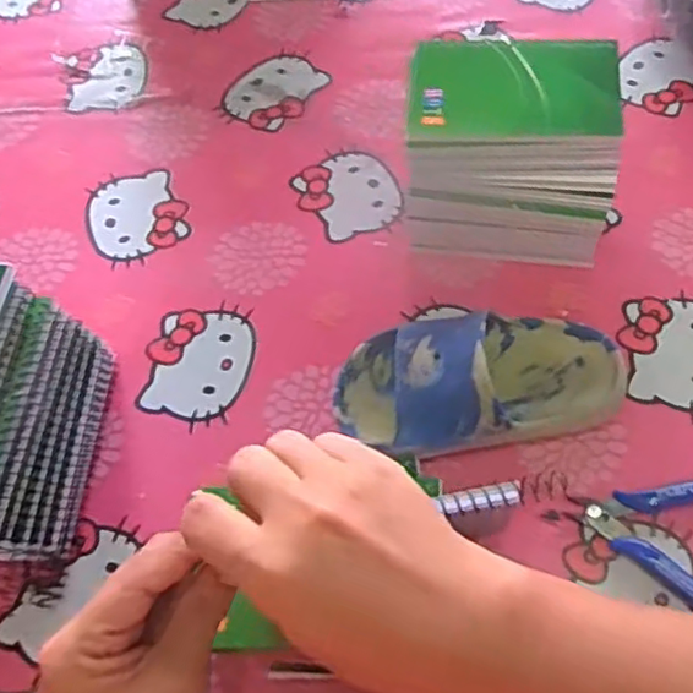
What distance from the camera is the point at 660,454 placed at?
44.5 centimetres

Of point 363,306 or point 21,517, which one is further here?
point 363,306

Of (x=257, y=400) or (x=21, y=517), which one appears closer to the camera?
(x=21, y=517)

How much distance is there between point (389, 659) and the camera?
0.877 feet

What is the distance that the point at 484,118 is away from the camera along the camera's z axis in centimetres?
44.7

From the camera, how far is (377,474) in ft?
0.976

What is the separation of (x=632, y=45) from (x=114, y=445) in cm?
50.7

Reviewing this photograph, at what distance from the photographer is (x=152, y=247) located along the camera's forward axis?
0.583 meters

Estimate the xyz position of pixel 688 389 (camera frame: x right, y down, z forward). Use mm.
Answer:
(218, 28, 457)

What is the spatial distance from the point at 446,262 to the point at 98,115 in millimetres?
333

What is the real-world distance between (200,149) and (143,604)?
0.388 meters

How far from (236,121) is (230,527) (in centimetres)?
42.8

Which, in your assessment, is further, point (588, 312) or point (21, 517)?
point (588, 312)

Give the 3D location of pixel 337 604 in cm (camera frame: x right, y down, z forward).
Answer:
(-0.2, 8.7, 26.5)

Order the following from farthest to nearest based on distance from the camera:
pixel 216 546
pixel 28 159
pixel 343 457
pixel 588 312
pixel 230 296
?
pixel 28 159 → pixel 230 296 → pixel 588 312 → pixel 343 457 → pixel 216 546

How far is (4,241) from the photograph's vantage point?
0.607 metres

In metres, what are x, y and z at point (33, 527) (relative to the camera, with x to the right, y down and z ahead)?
(-0.168, 0.097, 0.447)

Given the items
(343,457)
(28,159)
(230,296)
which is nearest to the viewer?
(343,457)

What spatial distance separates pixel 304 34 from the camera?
0.667 meters

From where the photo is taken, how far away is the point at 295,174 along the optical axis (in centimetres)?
58.6

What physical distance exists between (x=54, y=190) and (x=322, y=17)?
27.6 centimetres

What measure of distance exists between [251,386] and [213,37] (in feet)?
1.154

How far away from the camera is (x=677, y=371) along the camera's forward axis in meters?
0.463
